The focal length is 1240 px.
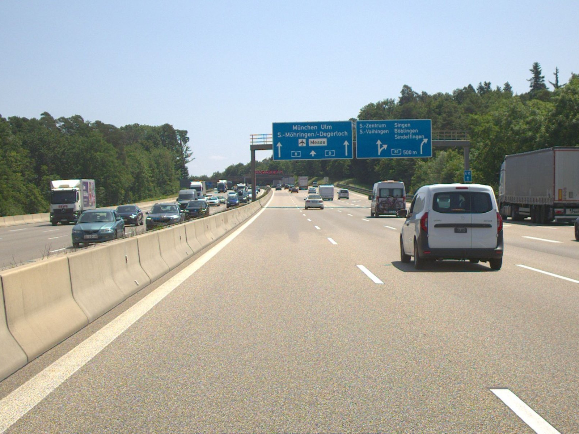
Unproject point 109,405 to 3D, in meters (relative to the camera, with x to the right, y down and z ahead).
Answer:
(-1.33, 1.38, 9.19)

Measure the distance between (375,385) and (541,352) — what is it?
108 inches

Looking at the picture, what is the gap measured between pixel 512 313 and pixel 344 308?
233 centimetres

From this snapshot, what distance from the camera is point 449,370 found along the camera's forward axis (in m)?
10.9

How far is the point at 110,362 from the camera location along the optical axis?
1145 centimetres

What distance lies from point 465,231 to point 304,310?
8.07 metres

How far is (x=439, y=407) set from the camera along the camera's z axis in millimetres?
9058

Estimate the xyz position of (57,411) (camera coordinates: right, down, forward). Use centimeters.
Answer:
(-165, 138, 886)

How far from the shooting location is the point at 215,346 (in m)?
12.7

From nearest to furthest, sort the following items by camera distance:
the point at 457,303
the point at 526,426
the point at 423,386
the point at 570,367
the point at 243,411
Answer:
the point at 526,426, the point at 243,411, the point at 423,386, the point at 570,367, the point at 457,303

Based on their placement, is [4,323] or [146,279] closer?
[4,323]

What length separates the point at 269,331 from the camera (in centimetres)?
1406

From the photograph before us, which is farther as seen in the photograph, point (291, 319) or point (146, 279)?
point (146, 279)

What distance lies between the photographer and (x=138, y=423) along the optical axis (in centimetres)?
841

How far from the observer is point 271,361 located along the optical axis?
38.4 feet

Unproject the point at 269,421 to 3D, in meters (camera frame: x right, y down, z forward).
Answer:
(-0.14, 1.41, 8.58)

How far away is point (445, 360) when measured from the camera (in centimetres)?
1171

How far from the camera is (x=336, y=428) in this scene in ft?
27.1

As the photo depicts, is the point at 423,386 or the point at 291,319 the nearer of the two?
the point at 423,386

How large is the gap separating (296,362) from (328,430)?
328 cm

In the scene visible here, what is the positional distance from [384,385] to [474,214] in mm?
14432

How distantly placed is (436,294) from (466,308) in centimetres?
222

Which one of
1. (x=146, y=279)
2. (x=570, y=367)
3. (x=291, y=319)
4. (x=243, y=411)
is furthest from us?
(x=146, y=279)
